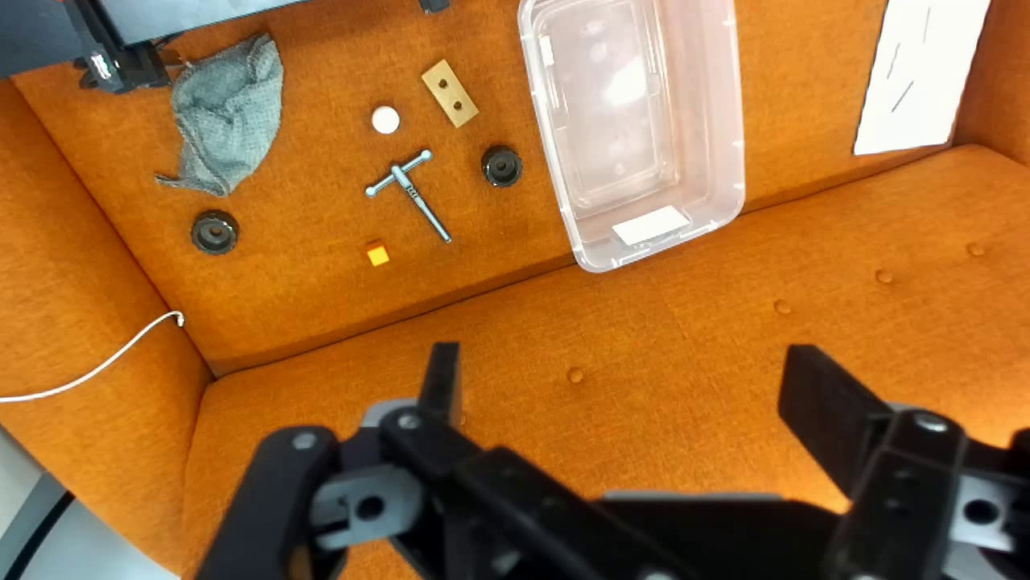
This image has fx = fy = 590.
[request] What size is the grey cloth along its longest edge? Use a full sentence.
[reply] Lengthwise, the grey cloth comes in at around 19.9 centimeters.
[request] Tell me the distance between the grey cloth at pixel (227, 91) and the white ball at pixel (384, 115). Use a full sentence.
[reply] The distance of the grey cloth at pixel (227, 91) from the white ball at pixel (384, 115) is about 19.4 centimeters.
